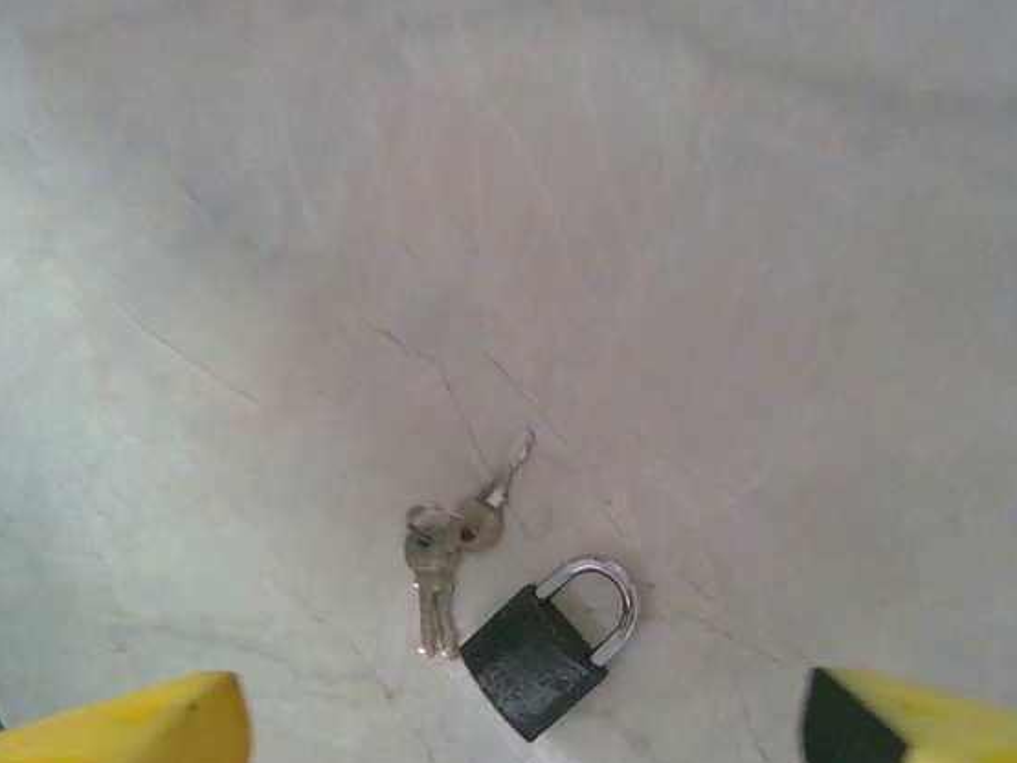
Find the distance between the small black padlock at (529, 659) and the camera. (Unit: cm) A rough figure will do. approx. 19 centimeters
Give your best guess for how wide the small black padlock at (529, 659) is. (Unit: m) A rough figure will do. approx. 0.03 meters
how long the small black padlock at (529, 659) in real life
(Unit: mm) approx. 50 millimeters
